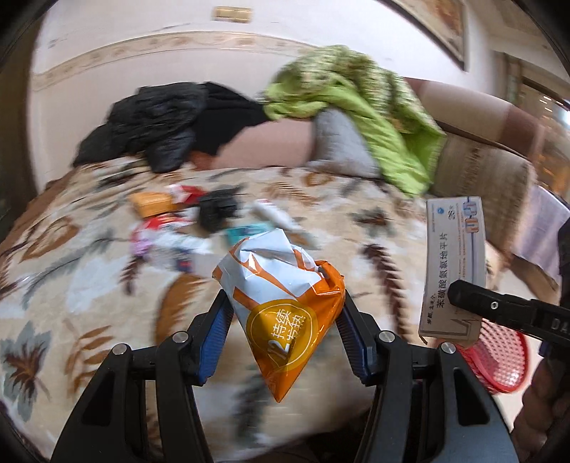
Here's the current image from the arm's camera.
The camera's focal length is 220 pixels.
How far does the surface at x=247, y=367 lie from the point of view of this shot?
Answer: 0.183 m
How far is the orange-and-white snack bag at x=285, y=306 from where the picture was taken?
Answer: 0.085 m
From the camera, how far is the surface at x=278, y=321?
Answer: 0.083 m
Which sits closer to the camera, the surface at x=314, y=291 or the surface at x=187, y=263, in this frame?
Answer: the surface at x=314, y=291
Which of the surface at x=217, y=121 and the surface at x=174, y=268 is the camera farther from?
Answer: the surface at x=217, y=121
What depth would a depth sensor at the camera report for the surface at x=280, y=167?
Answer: 0.741 m
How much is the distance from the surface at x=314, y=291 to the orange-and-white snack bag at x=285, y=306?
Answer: 0.013 m
